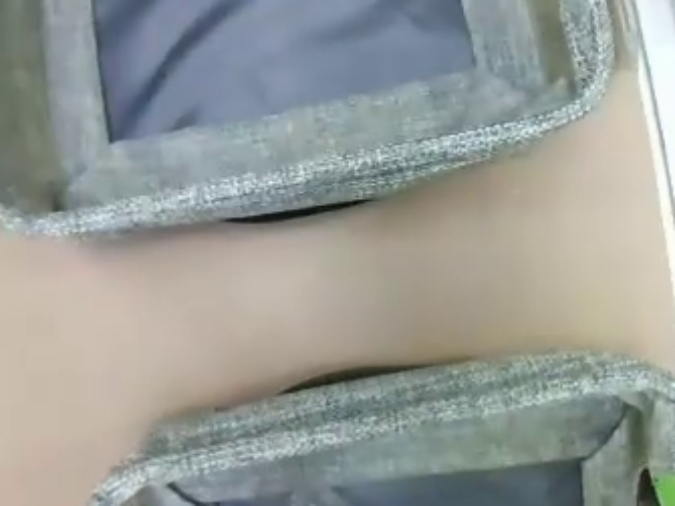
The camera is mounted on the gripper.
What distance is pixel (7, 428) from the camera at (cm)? In this image, the depth of pixel (7, 428) is roughly 31.6 centimeters.
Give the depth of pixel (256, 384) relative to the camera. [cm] The z-distance from the camera to pixel (256, 384) is 31.0 centimeters.
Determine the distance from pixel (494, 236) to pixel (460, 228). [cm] The distance of pixel (494, 236) from pixel (460, 228) is about 1.5 centimeters.
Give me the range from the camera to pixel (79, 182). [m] Along the camera's viewing axis, pixel (79, 182) is 0.301 meters out.
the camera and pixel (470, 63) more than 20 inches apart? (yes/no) no
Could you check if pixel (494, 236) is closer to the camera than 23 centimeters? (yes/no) no
